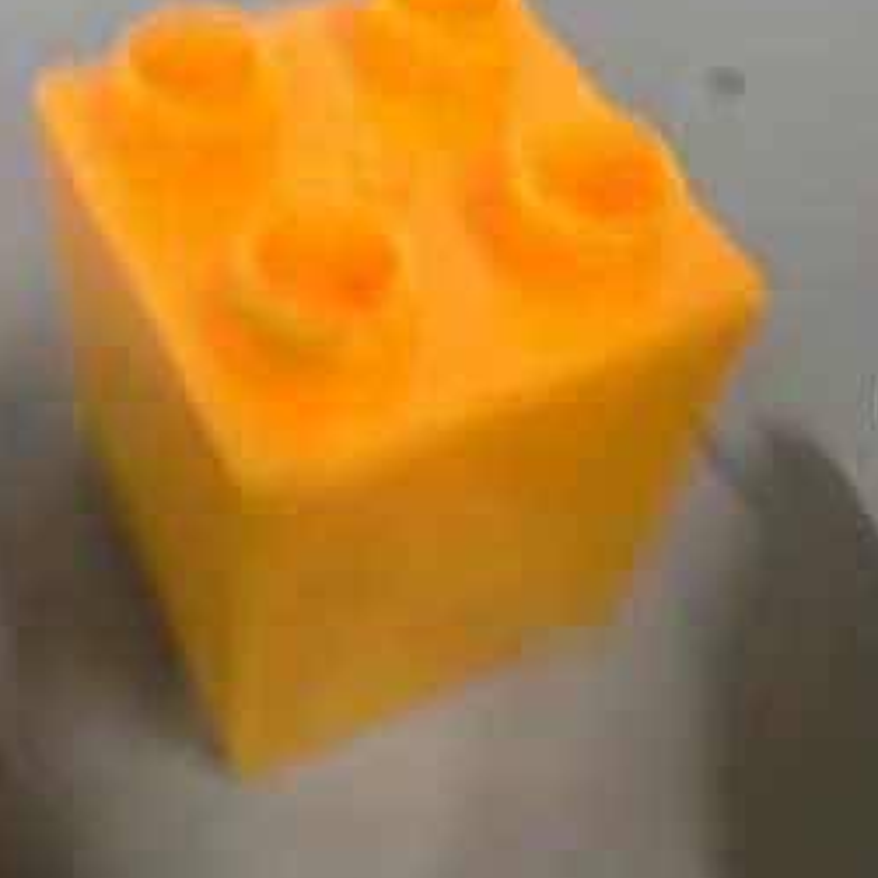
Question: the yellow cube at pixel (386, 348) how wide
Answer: Approximately 42 mm.

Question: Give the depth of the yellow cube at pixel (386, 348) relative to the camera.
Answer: Roughly 73 mm from the viewpoint.

